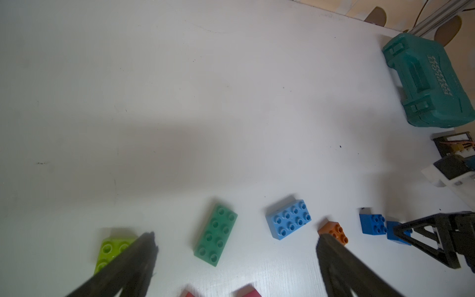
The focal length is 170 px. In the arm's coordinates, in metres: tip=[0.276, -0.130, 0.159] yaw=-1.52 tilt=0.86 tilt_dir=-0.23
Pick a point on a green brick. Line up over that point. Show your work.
Green brick: pixel (210, 246)
Where the gripper would land: (206, 225)
Offset right in the picture ≈ 0.007 m
Offset up in the picture ≈ -0.023 m
Picture right, in the arm's axes = (cos(yaw), sin(yaw)) = (cos(-1.52), sin(-1.52)) = (0.051, -0.999)
Picture up, in the arm's axes = (-sin(yaw), cos(yaw)) = (0.999, 0.051)
Move = offset right · picture right + offset up · picture up = 0.007 · (0.051, -0.999) + (-0.023) · (0.999, 0.051) = (-0.023, -0.008) m
Goal = tip + move = (0.276, -0.130) + (-0.023, -0.008) = (0.253, -0.138) m
Length of the move = √((-0.023)² + (-0.008)²) = 0.024 m
Lined up before the move (within 0.02 m)? 0.024 ≥ 0.02, so no
